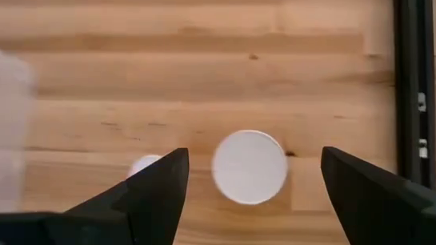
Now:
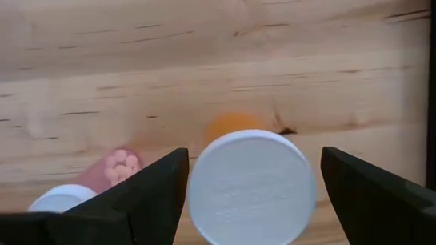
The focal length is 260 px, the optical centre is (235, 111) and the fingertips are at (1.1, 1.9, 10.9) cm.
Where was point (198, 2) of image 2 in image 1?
[239, 64]
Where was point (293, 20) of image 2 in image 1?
[299, 80]
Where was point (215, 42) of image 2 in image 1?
[247, 90]
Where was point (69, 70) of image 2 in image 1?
[152, 97]
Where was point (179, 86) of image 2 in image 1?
[220, 115]
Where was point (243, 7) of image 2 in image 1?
[267, 70]
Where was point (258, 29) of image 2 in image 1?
[275, 84]
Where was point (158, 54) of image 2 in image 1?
[209, 93]
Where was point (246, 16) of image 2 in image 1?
[268, 75]
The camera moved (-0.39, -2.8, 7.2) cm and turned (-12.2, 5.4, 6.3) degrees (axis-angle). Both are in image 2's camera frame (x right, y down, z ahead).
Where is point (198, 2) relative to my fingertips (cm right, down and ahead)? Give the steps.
Match in image 1: (239, 64)
Lens distortion: small
Corrected for the turn = (239, 64) rotated by (12.2, -5.4, -6.3) degrees = (205, 5)
Shift in x = 205 - 198 = 7 px, too small to triangulate
Depth by eye: about 14.3 cm
Right of the camera = (x - centre x) * depth / focal length = (198 - 235) * 14.3 / 260 = -2.0 cm
Down from the camera = (y - centre y) * depth / focal length = (2 - 111) * 14.3 / 260 = -6.0 cm
From the fingertips = (right, down, depth) - fingertips = (-2.0, -6.0, 14.3) - (1.1, 1.9, 10.9) = (-3.1, -7.9, 3.4) cm
If I closed now, would that point be between the fingertips? no
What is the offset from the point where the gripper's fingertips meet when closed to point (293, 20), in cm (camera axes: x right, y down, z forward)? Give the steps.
Match in image 1: (299, 80)
Lens distortion: small
Corrected for the turn = (299, 80) rotated by (12.2, -5.4, -6.3) degrees = (269, 17)
Shift in x = 269 - 293 = -24 px
Pixels from centre = 269 - 235 = 34 px
Depth = (focal length * move right - pixels from centre * move ahead) / shift = (260 * (-0.39) - 34 * 7.2) / (-24) = (-101.4 - 244.8) / (-24) = -346.2 / (-24) = 14.4 cm
Right of the camera = (x - centre x) * depth / focal length = (293 - 235) * 14.4 / 260 = 3.2 cm
Down from the camera = (y - centre y) * depth / focal length = (20 - 111) * 14.4 / 260 = -5.0 cm
From the fingertips = (right, down, depth) - fingertips = (3.2, -5.0, 14.4) - (1.1, 1.9, 10.9) = (2.1, -6.9, 3.5) cm
If I closed now, would that point be between the fingertips? no
